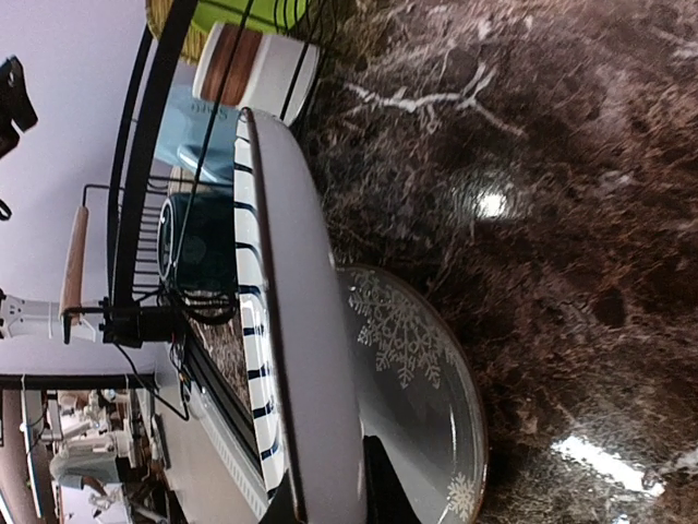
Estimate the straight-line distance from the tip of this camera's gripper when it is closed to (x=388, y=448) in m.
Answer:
0.142

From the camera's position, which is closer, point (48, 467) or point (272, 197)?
point (272, 197)

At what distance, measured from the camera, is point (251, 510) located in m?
0.388

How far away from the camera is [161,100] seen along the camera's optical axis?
18.5 centimetres

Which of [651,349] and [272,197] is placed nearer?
[272,197]

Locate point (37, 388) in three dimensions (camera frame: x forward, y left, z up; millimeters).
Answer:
(669, 733, -304)

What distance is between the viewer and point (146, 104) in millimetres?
182

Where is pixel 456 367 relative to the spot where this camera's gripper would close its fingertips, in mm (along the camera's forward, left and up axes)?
(77, -56, 2)

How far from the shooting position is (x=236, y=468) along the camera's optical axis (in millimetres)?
423

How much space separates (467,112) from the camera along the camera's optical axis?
0.194 m

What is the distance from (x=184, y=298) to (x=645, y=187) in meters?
0.325

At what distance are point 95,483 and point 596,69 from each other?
3871mm

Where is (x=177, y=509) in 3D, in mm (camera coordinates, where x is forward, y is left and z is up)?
(722, 397, -603)

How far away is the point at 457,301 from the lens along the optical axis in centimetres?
19.6

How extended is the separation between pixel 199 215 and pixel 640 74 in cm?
29.2

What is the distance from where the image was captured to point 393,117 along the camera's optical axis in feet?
0.792

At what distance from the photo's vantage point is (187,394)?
1.966 ft

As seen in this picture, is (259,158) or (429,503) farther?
(429,503)

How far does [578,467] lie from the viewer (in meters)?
0.130

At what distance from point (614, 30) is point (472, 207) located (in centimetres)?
12.4

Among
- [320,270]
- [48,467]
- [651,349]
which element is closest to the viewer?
[320,270]

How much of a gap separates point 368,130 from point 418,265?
0.360 feet

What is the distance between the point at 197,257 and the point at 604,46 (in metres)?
0.290

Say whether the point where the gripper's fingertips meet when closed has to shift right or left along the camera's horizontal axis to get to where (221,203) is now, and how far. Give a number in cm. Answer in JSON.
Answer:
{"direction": "left", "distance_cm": 9.4}

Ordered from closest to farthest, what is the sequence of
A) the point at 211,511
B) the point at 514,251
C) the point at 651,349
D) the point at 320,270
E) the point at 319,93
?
the point at 320,270, the point at 651,349, the point at 514,251, the point at 319,93, the point at 211,511

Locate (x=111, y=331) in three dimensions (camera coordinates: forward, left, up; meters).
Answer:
(0.557, 0.392, -0.118)

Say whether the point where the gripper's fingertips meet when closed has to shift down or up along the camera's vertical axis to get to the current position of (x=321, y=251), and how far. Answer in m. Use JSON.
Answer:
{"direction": "up", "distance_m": 0.054}
